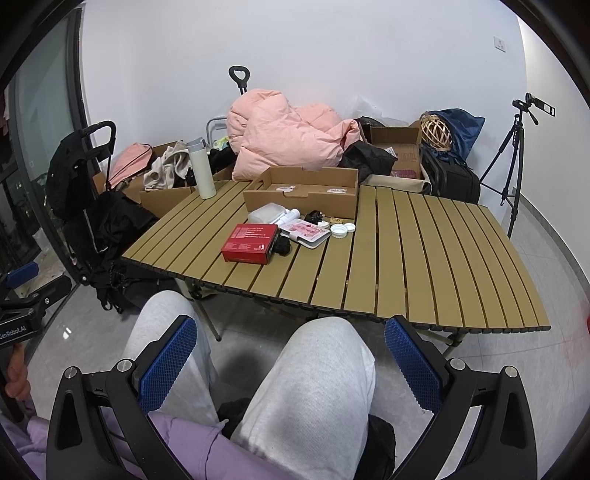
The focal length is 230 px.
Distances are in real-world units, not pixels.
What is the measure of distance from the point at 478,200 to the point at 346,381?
40.67 inches

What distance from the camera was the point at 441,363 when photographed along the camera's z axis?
0.064 m

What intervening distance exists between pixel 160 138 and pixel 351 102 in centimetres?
137.8

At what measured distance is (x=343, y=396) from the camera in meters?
0.232

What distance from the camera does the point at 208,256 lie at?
20.19 inches

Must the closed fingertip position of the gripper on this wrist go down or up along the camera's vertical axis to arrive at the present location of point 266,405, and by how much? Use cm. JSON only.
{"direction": "down", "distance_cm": 14.9}

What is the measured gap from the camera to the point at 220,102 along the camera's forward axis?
44.84 inches

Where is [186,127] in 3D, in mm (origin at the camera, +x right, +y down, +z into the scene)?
(-729, -858, 1284)

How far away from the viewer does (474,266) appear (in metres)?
0.398

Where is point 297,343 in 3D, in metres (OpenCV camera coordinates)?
(0.008, 0.132, 0.307)

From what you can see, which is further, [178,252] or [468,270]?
[178,252]

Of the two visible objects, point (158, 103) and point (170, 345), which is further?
point (158, 103)

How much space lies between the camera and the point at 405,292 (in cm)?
38.2

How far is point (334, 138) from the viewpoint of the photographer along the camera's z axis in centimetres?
74.1

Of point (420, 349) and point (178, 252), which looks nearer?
point (420, 349)

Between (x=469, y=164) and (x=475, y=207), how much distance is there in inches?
25.33

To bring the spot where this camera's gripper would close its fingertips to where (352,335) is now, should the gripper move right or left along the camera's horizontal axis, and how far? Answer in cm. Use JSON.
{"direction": "right", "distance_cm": 8.9}

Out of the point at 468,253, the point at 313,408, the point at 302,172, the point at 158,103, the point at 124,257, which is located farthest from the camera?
the point at 158,103

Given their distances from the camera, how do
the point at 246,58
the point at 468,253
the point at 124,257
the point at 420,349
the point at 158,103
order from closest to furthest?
the point at 420,349 < the point at 468,253 < the point at 124,257 < the point at 246,58 < the point at 158,103

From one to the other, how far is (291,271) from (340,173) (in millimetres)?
427

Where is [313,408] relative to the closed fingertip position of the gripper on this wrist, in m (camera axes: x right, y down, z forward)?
(0.025, 0.146, 0.088)

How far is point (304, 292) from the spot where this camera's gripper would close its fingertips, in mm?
280

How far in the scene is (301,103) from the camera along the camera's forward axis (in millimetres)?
1057

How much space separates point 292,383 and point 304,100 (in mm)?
1263

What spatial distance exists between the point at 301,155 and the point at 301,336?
2.006 ft

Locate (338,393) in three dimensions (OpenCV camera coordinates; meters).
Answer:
(0.057, 0.174, 0.233)

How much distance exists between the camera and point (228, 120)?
2.951ft
